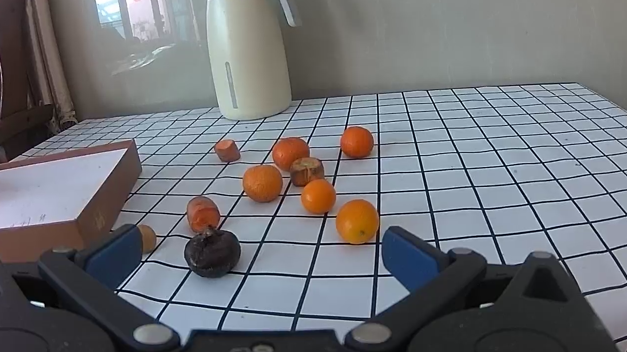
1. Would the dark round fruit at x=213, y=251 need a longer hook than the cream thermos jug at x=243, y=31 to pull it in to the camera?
no
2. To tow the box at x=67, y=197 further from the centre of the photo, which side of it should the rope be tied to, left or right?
left
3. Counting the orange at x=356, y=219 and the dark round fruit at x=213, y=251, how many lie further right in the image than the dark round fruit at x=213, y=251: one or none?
one
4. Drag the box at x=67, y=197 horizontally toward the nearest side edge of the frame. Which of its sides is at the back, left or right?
right
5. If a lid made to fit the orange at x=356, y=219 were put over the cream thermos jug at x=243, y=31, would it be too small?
yes
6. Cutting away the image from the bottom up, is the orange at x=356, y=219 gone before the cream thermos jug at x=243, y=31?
yes
